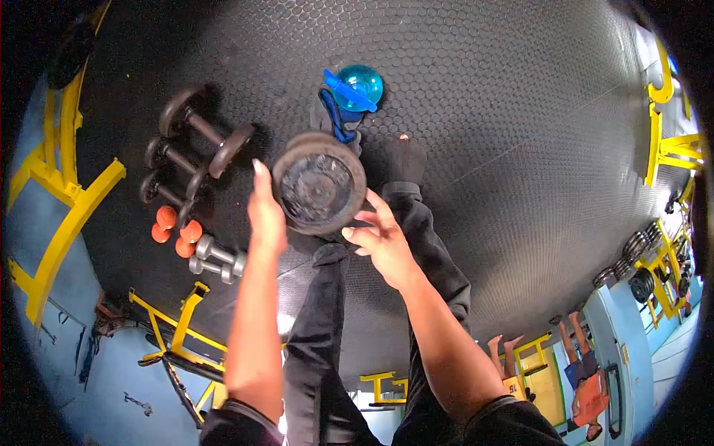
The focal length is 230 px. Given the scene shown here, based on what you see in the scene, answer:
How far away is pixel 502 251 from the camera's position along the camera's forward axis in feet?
2.59

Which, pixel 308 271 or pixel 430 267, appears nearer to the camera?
pixel 430 267

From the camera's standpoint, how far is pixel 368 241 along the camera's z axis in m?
0.29

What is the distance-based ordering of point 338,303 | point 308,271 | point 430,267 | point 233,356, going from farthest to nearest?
1. point 308,271
2. point 338,303
3. point 430,267
4. point 233,356

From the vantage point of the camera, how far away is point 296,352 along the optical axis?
0.44 metres

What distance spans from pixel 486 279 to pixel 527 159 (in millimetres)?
634

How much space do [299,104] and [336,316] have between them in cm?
52.4

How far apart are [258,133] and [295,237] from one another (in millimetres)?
368

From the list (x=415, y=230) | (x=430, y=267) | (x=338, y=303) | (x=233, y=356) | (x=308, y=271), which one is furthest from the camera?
(x=308, y=271)

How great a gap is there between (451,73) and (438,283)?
0.44 meters

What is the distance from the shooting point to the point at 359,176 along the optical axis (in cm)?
31.5

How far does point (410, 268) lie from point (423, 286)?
31mm

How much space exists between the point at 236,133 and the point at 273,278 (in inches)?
12.78

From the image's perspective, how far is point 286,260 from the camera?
0.84 metres

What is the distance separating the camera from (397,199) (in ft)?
1.88

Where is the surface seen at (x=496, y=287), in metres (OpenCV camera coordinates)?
(0.724, 0.325, 1.014)

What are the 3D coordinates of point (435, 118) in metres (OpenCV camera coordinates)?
(0.174, -0.245, 0.461)

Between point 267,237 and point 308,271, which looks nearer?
point 267,237

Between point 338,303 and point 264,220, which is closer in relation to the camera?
point 264,220

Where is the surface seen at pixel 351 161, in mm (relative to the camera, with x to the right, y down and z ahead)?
(-9, -87, 304)

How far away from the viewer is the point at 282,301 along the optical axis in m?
1.07

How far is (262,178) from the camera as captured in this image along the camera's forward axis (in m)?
0.27

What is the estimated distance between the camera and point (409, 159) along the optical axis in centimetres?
53.5
